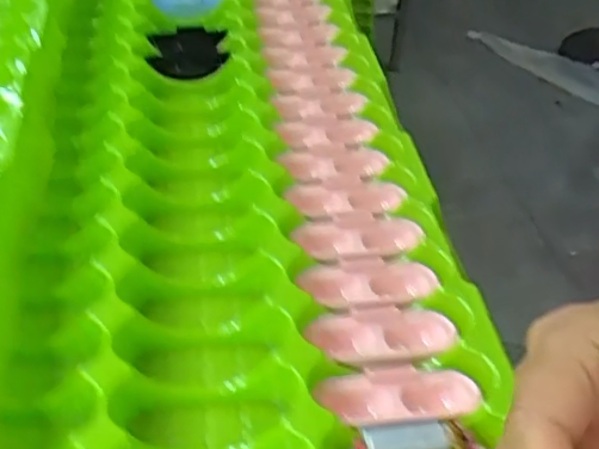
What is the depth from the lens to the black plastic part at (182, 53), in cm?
47.3
